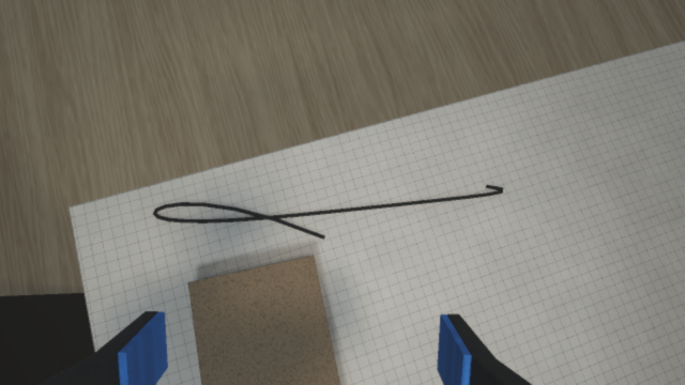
Prompt: For the log: distance between the box near (263, 326) and the spot at (162, 44)?
Response: 1392 millimeters

Prompt: Depth to the box near (263, 326), please.
Response: 359 millimeters

Prompt: the depth at the spot at (559, 303)?
Response: 418 millimeters

Prompt: Distance of the spot at (435, 18) from the lens?
Response: 1560 millimeters

Prompt: How far into the scene is the spot at (236, 24), counting from the camera?
Response: 1472 millimeters

Prompt: Next: the spot at (554, 383) or the spot at (115, 71), which is closer to the camera?
Response: the spot at (554, 383)

Prompt: does the spot at (162, 44) exceed 590 millimeters in distance from the camera
(Y/N)
Response: Y

